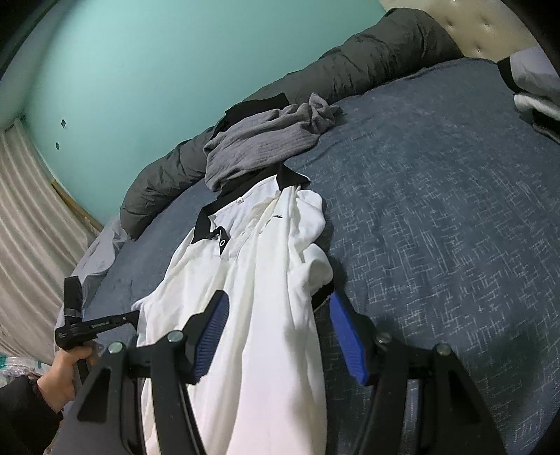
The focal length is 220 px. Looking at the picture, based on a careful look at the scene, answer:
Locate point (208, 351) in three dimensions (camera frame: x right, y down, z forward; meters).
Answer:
(-0.031, 0.049, 0.081)

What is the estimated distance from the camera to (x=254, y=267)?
251 mm

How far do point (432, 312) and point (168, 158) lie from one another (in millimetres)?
1119

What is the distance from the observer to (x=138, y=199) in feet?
2.88

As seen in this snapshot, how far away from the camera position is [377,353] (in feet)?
0.23

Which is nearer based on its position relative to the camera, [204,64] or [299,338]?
[299,338]

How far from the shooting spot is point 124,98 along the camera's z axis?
851 mm

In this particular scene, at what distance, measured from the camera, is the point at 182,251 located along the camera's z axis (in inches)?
16.68

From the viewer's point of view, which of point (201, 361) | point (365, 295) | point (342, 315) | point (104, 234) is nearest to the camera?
point (201, 361)

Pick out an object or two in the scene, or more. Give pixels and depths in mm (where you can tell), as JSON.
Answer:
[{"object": "striped curtain", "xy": [25, 217]}, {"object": "bedspread", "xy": [437, 217], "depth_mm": 165}, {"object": "shirt", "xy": [259, 290]}]

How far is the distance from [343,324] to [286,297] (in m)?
0.08

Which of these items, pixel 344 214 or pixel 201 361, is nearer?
pixel 201 361

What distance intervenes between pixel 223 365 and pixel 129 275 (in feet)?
2.16

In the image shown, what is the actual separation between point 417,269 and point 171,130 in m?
1.33

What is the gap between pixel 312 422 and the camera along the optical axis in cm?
10.0

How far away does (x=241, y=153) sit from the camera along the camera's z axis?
1.757 feet

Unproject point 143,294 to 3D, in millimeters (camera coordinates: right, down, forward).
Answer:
(-326, 130, 431)

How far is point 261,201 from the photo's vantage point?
366 millimetres
